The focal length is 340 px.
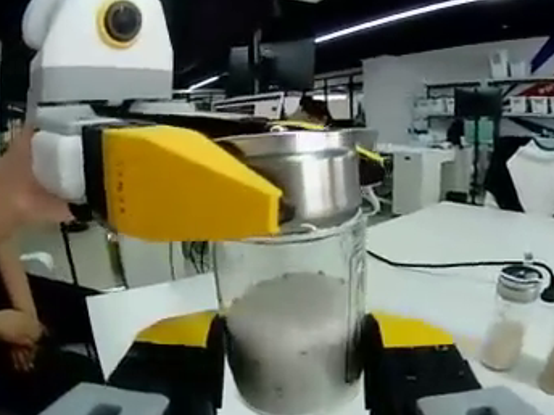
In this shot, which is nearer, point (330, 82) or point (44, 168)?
point (44, 168)

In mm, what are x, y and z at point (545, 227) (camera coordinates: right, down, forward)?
(769, 88, 756)

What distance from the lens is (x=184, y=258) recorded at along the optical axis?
224.8 cm

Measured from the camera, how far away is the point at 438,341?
3.49 inches

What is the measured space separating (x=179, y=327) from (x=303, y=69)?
2.062 m

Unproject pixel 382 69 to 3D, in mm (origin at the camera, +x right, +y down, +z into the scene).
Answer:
(1918, -2474, 5575)

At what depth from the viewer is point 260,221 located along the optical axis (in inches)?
2.52

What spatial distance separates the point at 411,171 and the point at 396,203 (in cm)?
42.2

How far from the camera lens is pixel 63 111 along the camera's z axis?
121 millimetres

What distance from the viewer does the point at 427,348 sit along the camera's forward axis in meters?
0.087

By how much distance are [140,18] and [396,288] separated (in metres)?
0.559

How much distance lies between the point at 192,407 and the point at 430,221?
0.999 metres

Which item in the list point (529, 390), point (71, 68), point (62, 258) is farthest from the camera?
point (62, 258)

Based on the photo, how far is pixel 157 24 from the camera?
0.150 m

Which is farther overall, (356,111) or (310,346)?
(356,111)

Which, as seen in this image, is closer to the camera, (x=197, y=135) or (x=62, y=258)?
(x=197, y=135)

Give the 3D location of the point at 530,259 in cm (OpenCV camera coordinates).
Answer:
(42.0, 10.4, 44.8)

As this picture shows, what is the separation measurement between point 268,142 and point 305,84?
79.73 inches

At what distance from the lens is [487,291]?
0.496 m

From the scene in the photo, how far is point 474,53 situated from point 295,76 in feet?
13.969

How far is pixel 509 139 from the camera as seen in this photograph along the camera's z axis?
1044 mm

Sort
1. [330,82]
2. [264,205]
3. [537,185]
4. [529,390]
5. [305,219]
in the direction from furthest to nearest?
[330,82] > [537,185] > [529,390] > [305,219] > [264,205]

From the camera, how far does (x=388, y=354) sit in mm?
86
